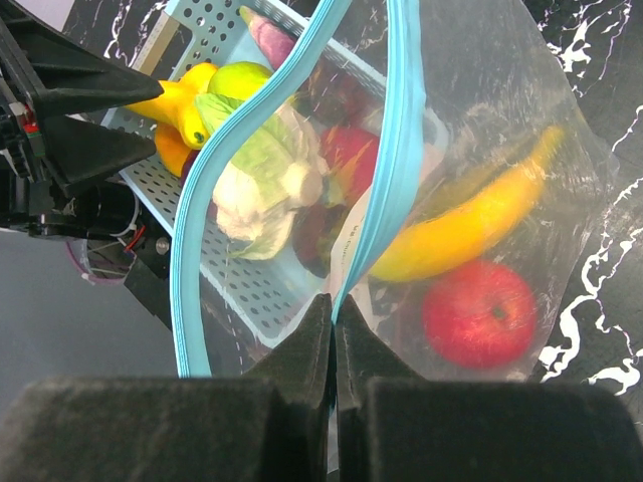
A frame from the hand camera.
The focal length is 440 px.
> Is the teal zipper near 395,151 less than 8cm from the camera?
nope
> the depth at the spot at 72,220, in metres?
0.424m
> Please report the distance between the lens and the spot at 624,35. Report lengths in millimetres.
303mm
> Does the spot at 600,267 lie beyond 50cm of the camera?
nope
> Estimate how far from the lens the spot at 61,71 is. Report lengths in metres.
0.278m
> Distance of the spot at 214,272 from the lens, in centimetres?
37.3cm
